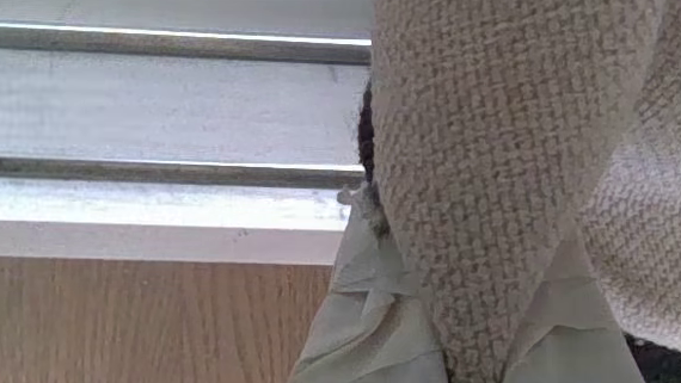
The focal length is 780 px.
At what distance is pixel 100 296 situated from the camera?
0.331 metres

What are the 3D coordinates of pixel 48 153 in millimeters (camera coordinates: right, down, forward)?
(-95, -13, 259)

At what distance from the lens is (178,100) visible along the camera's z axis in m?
0.256

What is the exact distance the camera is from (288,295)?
1.098 ft

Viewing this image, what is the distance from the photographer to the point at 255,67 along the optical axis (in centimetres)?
25.3

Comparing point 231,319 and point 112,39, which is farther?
point 231,319

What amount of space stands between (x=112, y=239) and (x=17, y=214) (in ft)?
0.105

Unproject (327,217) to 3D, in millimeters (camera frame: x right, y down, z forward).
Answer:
(-4, 9, 269)

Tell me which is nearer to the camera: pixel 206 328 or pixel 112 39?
pixel 112 39

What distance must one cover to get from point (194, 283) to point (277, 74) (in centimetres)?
11.6

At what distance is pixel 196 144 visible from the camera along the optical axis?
0.853 ft

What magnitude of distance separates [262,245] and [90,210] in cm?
5.9

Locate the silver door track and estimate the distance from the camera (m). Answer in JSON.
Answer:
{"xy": [61, 110], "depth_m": 0.255}

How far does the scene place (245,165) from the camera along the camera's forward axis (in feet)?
0.862

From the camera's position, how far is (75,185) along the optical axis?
0.263m

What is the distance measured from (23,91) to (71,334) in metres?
0.125

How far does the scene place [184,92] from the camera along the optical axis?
0.255m
